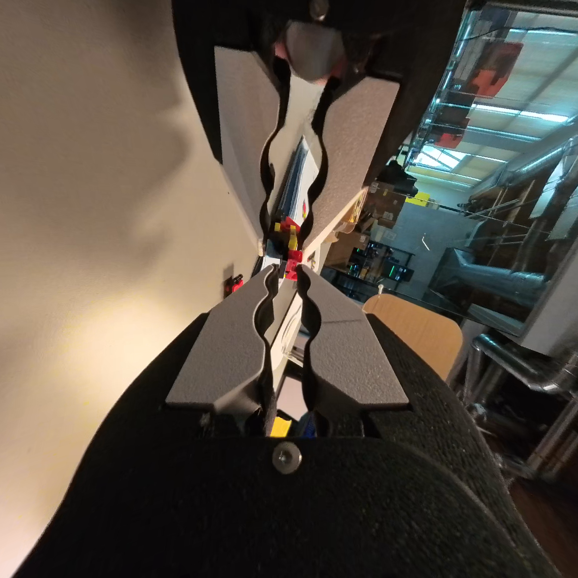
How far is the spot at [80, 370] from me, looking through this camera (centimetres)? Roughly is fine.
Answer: 14 cm
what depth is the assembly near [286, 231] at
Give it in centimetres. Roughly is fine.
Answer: 15 cm
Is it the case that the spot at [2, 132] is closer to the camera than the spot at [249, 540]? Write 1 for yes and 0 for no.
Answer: 0
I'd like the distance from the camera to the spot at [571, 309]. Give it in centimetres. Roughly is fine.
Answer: 221 cm
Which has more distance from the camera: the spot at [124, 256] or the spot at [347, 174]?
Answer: the spot at [124, 256]
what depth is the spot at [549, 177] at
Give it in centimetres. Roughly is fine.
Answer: 383 cm
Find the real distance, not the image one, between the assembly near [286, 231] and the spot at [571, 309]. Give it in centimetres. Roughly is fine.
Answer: 330 cm
